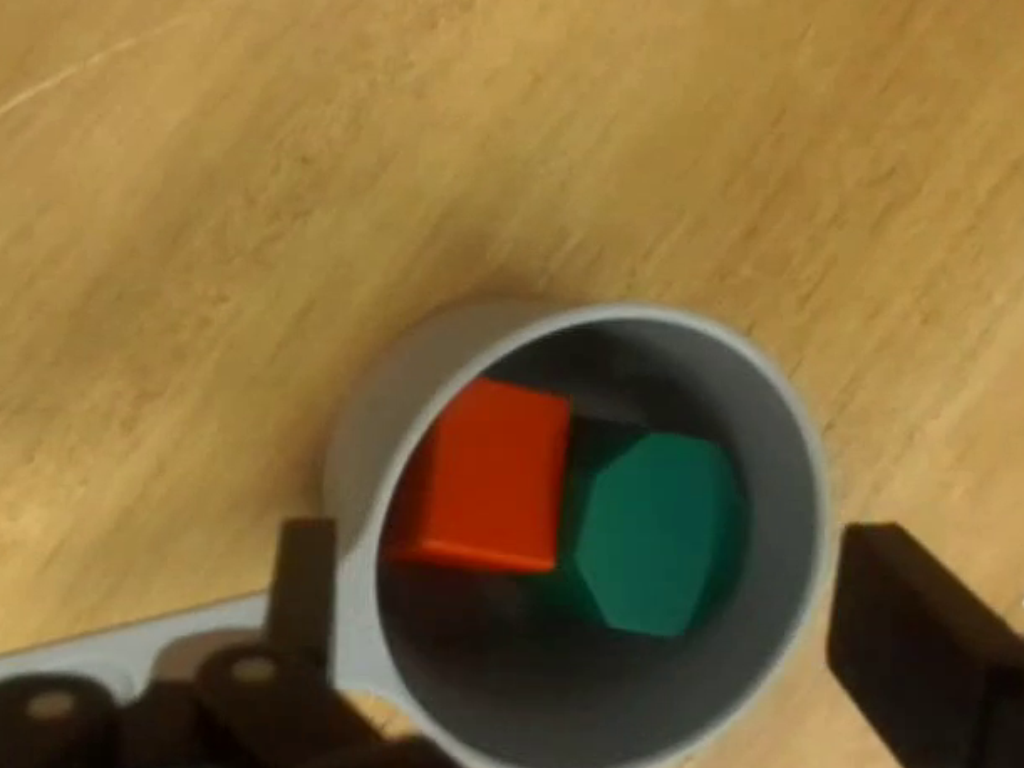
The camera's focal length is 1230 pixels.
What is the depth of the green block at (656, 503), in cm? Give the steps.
Real span ≈ 3.7 cm
Edge pixels: (629, 631), (671, 434)
Span in the image = √((671 − 629)² + (631 − 434)²) = 201 px
Depth = focal length × real span / span in the image = 1230 × 3.7 / 201 = 22.6 cm
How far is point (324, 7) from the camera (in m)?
0.233
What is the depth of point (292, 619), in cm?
13.2
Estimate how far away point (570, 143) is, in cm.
25.2
